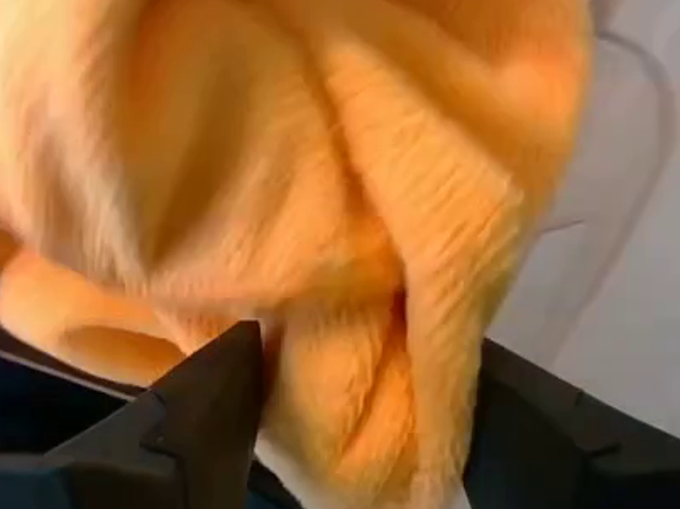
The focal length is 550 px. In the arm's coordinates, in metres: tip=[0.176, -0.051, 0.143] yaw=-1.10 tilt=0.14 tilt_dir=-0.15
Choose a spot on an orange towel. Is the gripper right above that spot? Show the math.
Orange towel: at (220, 134)
Where the gripper would land: (355, 350)
Gap right in the image: about -0.026 m
Gap up in the image: about 0.042 m
Image right, in the arm's axes = (cos(yaw), sin(yaw)) = (cos(-1.10), sin(-1.10)) = (0.454, -0.891)
Image up, in the arm's axes = (-sin(yaw), cos(yaw)) = (0.891, 0.454)
Move = gap right * image right + gap up * image up = -0.026 * (0.454, -0.891) + 0.042 * (0.891, 0.454) = (0.026, 0.042) m
Target = tip + move = (0.176, -0.051) + (0.026, 0.042) = (0.202, -0.009) m
Distance to move = sqrt(0.026^2 + 0.042^2) = 0.049 m
Lined up (within 0.02 m)? 0.049 >= 0.02, so no
